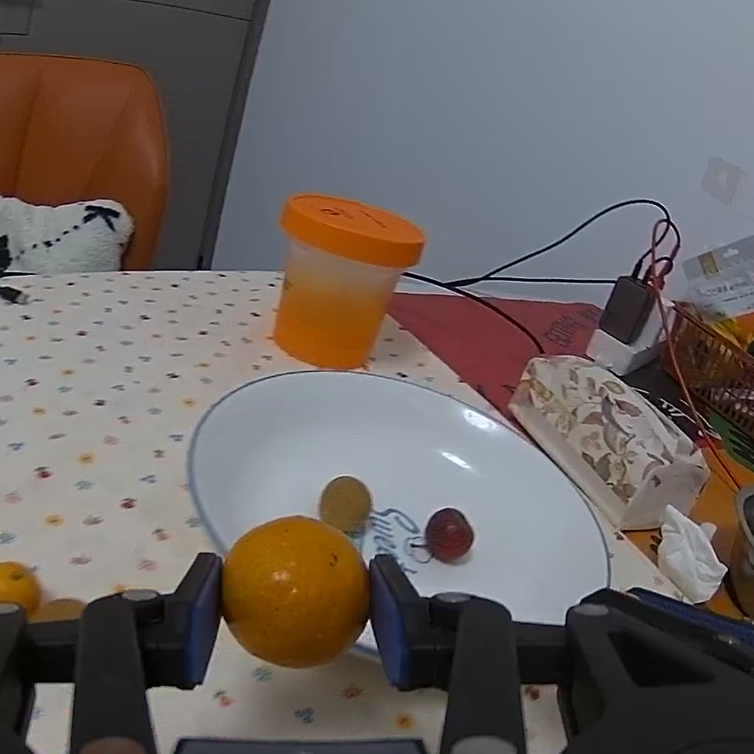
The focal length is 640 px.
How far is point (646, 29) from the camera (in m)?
0.70
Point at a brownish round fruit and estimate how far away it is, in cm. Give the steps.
Position in the image: (345, 503)
Opposite edges: (322, 490), (369, 517)
Apparent size = √((369 - 322)² + (517 - 490)²) = 54 px
Real size ≈ 2.5 cm
Depth = focal length · real size / apparent size = 640 · 2.5 / 54 = 29.6 cm
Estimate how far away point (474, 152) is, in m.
1.04
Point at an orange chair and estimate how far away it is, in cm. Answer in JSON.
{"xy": [24, 139], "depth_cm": 79.2}
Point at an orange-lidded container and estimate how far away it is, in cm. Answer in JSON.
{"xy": [340, 281], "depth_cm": 41.7}
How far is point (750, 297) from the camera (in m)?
0.62
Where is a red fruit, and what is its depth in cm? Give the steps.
Position in the image: (448, 534)
Opposite edges: (440, 561), (458, 510)
Apparent size = √((458 - 440)² + (561 - 510)²) = 54 px
Real size ≈ 2.6 cm
Depth = focal length · real size / apparent size = 640 · 2.6 / 54 = 30.8 cm
